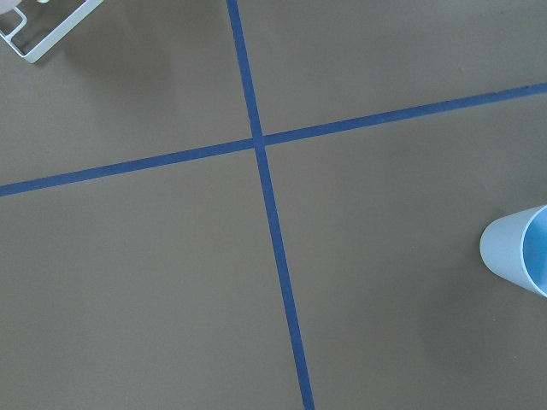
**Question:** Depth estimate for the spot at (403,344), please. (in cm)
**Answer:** Roughly 37.2 cm from the viewpoint.

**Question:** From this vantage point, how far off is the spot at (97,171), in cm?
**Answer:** Approximately 38.1 cm.

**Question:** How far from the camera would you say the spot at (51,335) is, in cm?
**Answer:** Roughly 37.5 cm.

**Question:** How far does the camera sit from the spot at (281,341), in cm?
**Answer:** The depth is 37.3 cm.

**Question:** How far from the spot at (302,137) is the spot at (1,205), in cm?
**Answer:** Roughly 29.7 cm.

